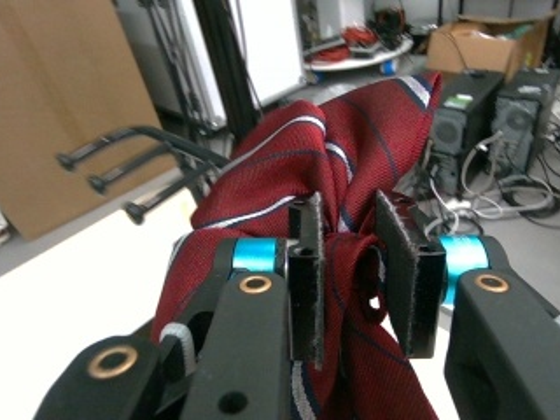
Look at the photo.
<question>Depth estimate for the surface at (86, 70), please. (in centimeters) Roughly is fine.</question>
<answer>160</answer>
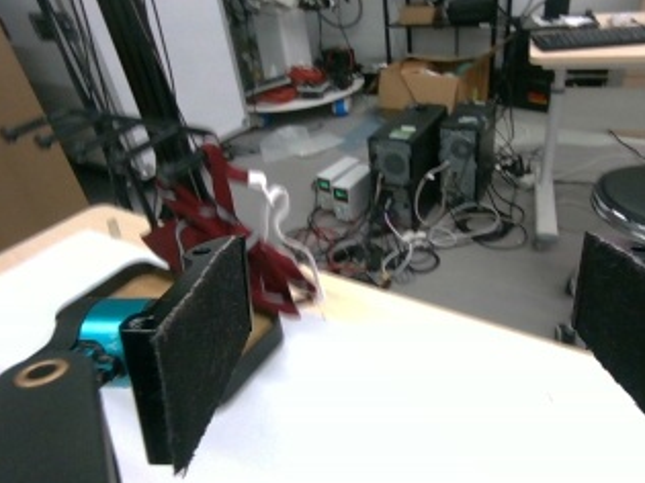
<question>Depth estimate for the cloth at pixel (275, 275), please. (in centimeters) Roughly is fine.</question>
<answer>34</answer>
